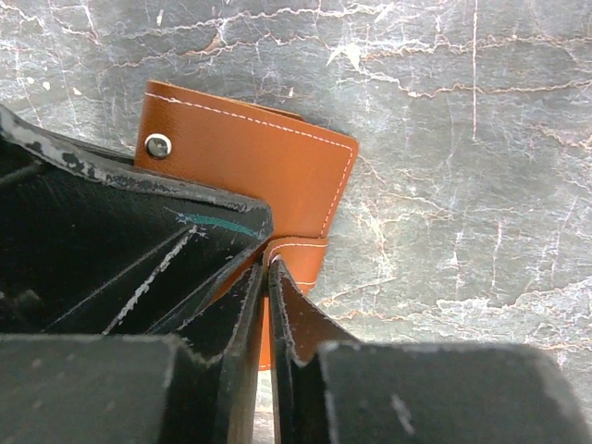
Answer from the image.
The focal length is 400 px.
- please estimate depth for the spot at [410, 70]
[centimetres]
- 15.0 cm from the camera.
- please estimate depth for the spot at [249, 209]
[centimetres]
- 12.2 cm from the camera.
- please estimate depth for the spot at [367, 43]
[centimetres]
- 14.8 cm from the camera.
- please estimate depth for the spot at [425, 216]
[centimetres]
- 16.2 cm from the camera.
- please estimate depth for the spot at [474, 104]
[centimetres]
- 15.2 cm from the camera.
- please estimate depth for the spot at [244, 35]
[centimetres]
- 14.9 cm from the camera.
